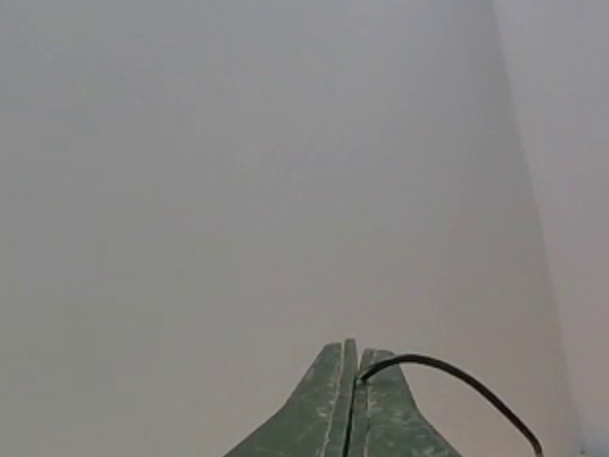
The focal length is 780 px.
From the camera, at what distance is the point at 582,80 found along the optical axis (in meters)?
0.91

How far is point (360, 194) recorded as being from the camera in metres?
0.87

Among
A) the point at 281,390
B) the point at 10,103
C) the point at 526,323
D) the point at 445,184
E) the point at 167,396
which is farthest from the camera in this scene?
the point at 526,323

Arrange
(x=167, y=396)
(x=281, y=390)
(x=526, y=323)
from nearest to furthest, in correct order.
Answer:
(x=167, y=396), (x=281, y=390), (x=526, y=323)

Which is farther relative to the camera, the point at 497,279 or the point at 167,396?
the point at 497,279

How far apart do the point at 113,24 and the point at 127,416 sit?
0.35 m

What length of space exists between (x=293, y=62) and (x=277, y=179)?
0.12 m

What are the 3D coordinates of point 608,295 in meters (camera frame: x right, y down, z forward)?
(0.390, 0.086, 0.957)

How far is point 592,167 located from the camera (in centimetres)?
92.7

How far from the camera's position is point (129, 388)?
2.383ft

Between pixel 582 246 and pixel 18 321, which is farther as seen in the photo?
pixel 582 246

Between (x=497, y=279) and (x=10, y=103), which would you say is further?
(x=497, y=279)

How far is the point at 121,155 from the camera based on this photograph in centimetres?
72.1

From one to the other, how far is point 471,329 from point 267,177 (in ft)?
1.14

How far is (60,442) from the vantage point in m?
0.69

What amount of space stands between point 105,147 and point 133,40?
0.10 m

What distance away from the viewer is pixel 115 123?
71.7 centimetres

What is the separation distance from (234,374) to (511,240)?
429 millimetres

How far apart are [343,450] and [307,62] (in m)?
0.77

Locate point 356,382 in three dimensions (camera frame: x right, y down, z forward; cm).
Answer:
(0.8, 2.4, 11.8)

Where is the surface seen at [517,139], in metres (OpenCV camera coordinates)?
(0.282, -0.118, 1.011)

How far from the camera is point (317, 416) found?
104 mm

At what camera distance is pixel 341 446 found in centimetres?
9.3
